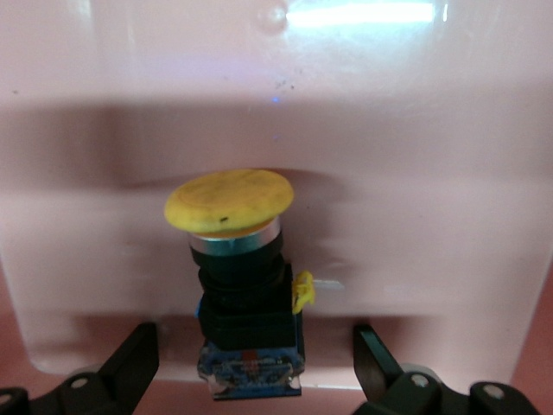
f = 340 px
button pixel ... (243,285)
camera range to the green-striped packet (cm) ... Not in the image.
